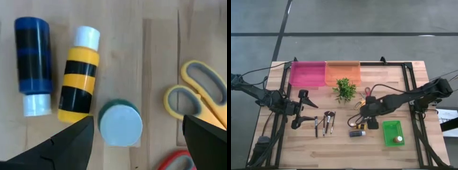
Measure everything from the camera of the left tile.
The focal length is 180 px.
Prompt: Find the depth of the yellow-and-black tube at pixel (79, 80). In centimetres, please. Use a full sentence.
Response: The range from the camera to the yellow-and-black tube at pixel (79, 80) is 17 centimetres.

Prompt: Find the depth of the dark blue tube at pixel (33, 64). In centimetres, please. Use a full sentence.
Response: The range from the camera to the dark blue tube at pixel (33, 64) is 17 centimetres.

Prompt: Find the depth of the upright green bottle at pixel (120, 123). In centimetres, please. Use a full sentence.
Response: The range from the camera to the upright green bottle at pixel (120, 123) is 11 centimetres.

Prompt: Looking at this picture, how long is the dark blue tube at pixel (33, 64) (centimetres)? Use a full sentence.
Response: The real-world length of the dark blue tube at pixel (33, 64) comes to approximately 10 centimetres.

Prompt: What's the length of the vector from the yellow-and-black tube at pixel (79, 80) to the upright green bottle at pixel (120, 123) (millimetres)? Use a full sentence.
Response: As the crow flies, the yellow-and-black tube at pixel (79, 80) to the upright green bottle at pixel (120, 123) is 84 millimetres.

